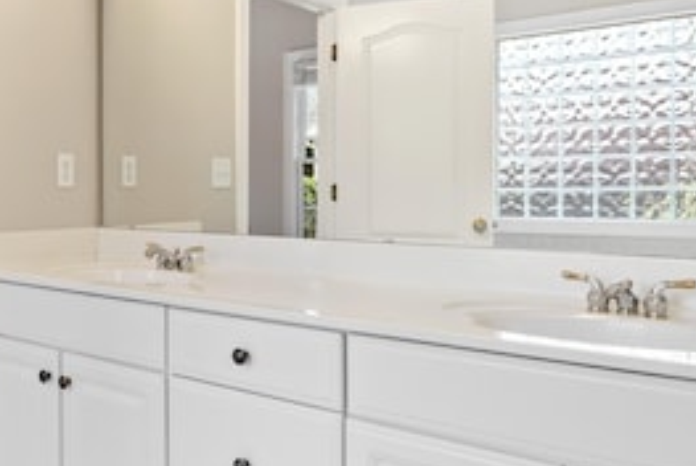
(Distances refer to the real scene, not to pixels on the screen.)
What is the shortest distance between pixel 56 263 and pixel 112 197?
0.34 meters

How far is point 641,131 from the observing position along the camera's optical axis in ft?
5.57

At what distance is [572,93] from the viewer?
1753mm

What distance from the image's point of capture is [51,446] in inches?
71.7

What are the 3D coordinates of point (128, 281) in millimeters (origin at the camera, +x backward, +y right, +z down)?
(-1865, -562, 125)

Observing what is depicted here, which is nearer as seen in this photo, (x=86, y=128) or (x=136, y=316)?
(x=136, y=316)

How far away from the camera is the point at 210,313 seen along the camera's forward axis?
1.54 metres

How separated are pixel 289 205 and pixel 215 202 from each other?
0.87 ft

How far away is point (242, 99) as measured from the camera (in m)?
2.21

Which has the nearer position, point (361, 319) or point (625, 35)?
point (361, 319)

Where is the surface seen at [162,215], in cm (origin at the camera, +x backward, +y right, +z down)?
(-235, -60, -6)

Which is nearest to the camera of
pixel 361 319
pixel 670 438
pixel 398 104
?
pixel 670 438

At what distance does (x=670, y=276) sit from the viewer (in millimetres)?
1657

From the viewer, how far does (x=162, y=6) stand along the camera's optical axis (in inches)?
92.7

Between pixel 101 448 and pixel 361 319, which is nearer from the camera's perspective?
pixel 361 319

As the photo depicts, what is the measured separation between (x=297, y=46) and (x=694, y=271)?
1.09 m

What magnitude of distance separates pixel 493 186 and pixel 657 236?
0.34 meters

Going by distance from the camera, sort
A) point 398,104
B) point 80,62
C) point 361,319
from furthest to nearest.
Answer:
point 80,62, point 398,104, point 361,319

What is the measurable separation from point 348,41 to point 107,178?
3.23 feet

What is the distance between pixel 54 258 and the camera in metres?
2.28

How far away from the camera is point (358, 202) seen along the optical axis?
2.03m

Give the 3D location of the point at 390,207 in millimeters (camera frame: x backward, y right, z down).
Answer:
(-1977, 89, -66)

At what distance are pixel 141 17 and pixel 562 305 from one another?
1554mm
